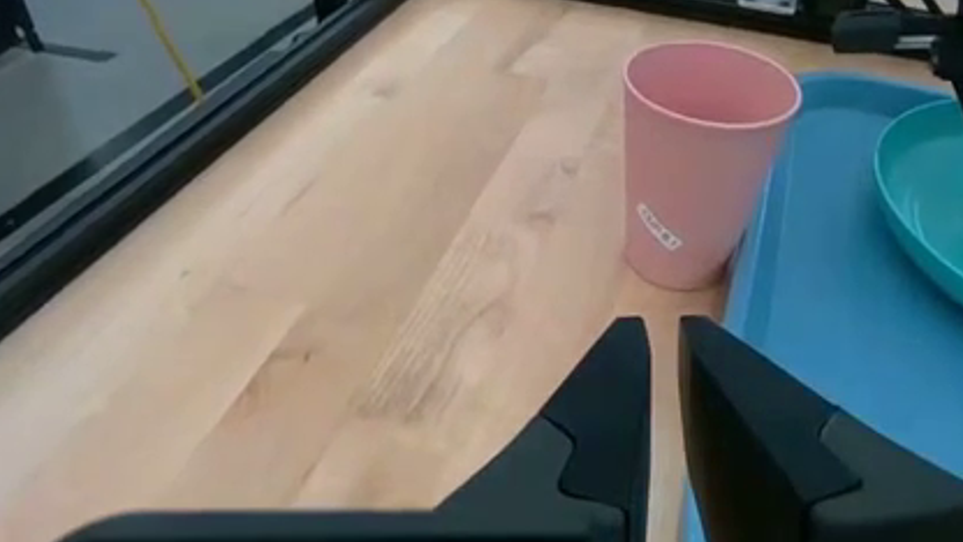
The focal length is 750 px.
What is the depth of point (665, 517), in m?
0.282
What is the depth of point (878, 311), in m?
0.381
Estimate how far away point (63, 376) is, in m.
0.312
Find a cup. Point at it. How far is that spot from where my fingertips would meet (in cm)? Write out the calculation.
Where the fingertips would meet: pixel (656, 339), depth: about 11.0 cm
Cup: pixel (702, 165), depth: about 33.0 cm
Forward = object depth - fingertip depth = 33.0 - 11.0 = 22.0 cm
Right of the fingertips: about 4.1 cm
Down from the fingertips: about -3.8 cm
Distance = sqrt(forward^2 + right^2 + down^2) = sqrt(22.0^2 + 4.1^2 + (-3.8)^2) = 22.7 cm
